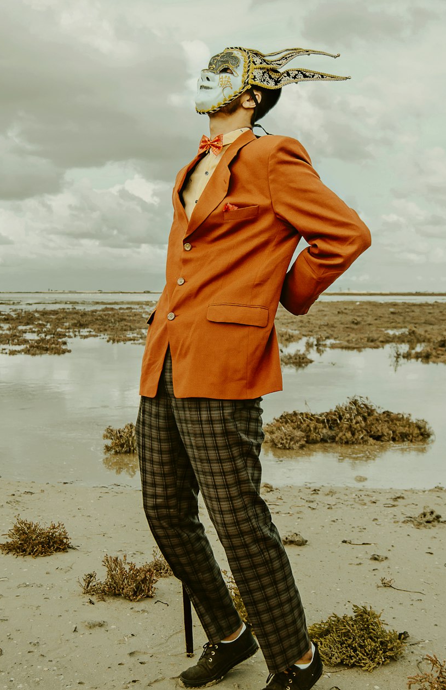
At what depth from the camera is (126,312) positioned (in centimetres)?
5519

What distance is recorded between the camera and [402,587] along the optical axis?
3987 millimetres

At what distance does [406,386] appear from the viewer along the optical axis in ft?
46.4

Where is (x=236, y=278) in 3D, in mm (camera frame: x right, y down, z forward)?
(51, -250, 2356)

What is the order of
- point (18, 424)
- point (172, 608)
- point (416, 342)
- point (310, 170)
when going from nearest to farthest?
point (310, 170)
point (172, 608)
point (18, 424)
point (416, 342)

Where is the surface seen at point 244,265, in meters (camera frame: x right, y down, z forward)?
(0.08, -0.30, 2.38)

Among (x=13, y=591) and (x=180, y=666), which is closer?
(x=180, y=666)

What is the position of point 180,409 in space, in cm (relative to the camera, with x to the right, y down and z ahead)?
(-16, 24, 241)

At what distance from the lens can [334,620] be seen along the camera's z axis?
3.23m

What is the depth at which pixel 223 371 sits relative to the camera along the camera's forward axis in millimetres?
2317

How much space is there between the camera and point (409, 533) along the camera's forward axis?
5.11 meters

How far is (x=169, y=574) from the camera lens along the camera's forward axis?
13.6ft

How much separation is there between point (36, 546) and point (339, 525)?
95.7 inches

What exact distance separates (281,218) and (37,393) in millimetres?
11536

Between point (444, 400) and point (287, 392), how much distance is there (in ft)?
10.2

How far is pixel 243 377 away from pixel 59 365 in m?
16.7

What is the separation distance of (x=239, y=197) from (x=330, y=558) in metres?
3.08

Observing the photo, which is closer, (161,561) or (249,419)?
(249,419)

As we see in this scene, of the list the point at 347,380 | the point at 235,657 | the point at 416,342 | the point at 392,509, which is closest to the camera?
the point at 235,657

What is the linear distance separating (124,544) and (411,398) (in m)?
8.78

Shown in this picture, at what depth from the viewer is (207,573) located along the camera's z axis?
271 cm

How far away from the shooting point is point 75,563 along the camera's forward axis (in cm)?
437

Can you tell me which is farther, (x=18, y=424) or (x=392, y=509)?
(x=18, y=424)
